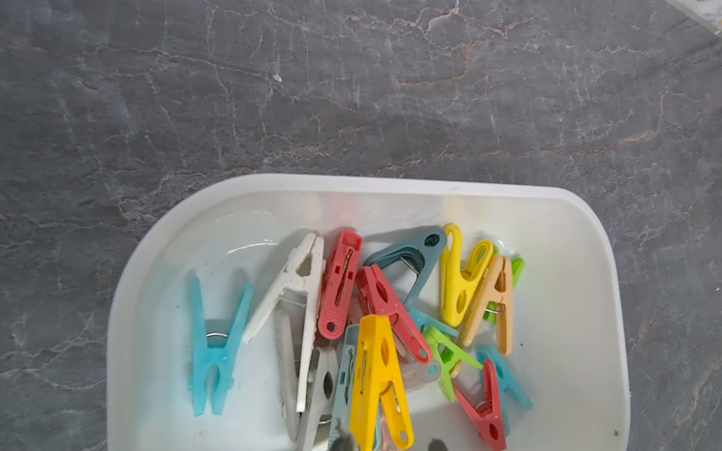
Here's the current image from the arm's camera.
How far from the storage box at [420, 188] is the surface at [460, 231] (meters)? 0.080 m.
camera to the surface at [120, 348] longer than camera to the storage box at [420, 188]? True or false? False.
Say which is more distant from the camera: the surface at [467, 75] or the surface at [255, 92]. The surface at [467, 75].
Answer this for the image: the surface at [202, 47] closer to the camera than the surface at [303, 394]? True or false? False.
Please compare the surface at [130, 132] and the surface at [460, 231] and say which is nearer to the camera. The surface at [130, 132].
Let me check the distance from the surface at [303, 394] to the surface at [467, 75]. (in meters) 0.225 m.
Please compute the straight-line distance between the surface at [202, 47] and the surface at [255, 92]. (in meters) 0.030 m.
